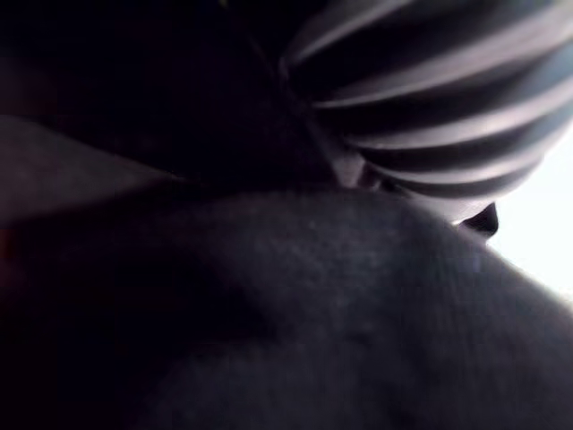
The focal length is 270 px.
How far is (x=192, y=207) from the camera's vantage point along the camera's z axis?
0.064 metres

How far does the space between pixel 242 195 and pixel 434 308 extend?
0.156ft

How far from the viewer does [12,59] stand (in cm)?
5.1

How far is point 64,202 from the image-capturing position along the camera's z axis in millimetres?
60

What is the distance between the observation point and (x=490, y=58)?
0.199ft

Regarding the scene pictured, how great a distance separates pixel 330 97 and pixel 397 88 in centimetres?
1.3

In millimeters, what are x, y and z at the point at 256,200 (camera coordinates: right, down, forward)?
(-9, -6, 65)

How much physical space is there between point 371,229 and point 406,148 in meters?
0.019

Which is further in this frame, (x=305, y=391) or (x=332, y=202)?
(x=332, y=202)

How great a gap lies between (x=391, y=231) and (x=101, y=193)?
0.220 feet

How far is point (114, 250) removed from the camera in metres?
0.061

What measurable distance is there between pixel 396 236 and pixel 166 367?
0.052 meters

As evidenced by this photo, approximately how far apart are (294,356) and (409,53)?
0.057m

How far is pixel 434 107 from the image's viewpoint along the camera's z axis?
51 millimetres

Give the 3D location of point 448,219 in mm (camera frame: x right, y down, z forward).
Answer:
(40, -1, 70)

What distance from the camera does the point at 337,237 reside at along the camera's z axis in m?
0.061

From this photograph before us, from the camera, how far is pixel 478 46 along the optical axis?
0.058 metres

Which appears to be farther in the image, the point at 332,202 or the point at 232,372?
the point at 332,202

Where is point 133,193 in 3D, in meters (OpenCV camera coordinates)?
(-0.039, -0.007, 0.065)

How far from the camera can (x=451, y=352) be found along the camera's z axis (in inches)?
1.80
